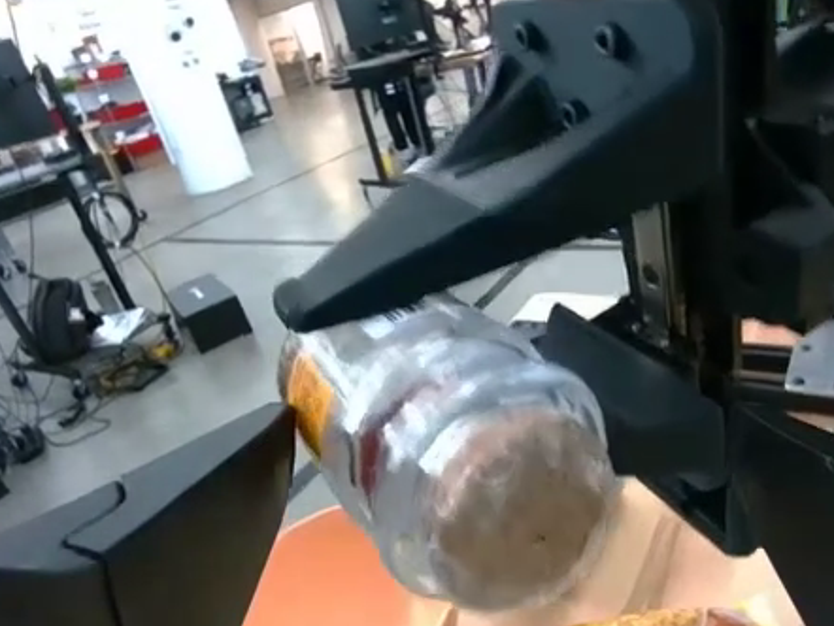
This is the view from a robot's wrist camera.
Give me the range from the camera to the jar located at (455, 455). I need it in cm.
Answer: 7.6 cm
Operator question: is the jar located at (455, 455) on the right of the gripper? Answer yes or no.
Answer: no
